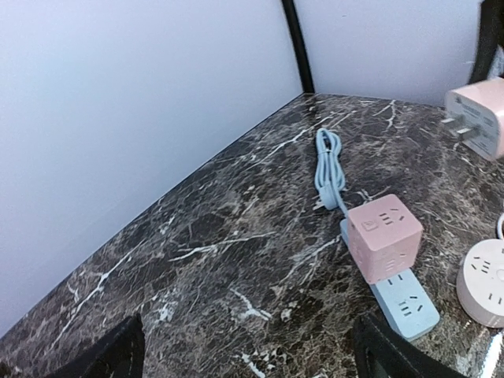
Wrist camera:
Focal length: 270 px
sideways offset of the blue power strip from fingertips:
6.1 in to the right
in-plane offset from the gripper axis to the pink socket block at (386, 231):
5.0 in to the right; 1.5 in down
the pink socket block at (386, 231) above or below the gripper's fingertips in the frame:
above
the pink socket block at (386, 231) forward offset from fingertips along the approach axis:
5.0 in
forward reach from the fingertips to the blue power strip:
3.0 in
